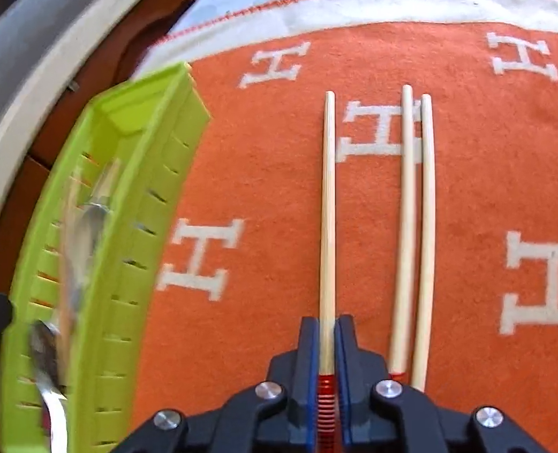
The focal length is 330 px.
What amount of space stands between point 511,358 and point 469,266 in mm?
43

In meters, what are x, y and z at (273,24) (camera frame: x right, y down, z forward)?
(-0.010, -0.181, 0.255)

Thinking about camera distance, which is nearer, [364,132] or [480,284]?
[480,284]

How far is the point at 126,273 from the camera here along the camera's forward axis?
161 mm

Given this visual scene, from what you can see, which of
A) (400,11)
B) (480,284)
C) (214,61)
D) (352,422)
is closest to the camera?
(352,422)

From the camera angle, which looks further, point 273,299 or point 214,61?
point 214,61

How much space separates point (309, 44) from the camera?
0.221 meters

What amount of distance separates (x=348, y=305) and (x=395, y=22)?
0.671 ft

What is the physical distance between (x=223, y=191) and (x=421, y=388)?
14.5 cm

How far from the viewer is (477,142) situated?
13.8cm

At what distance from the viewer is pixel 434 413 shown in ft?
0.204

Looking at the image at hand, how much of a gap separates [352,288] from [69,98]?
37.5 centimetres

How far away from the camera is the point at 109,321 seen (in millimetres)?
148

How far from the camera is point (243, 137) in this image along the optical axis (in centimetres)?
20.2

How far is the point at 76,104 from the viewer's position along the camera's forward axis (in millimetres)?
319

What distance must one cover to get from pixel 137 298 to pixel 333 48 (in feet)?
0.679

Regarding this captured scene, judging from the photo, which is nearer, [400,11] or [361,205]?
[361,205]

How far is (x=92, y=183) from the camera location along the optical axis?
0.802 ft

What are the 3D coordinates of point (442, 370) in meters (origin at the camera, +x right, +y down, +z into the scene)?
(0.062, 0.056, 0.107)

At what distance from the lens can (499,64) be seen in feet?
0.493

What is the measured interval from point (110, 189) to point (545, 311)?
29.1cm

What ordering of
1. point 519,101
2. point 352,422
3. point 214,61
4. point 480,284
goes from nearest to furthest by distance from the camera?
point 352,422, point 480,284, point 519,101, point 214,61

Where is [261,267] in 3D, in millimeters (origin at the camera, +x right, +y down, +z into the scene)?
(-9, 20, 158)
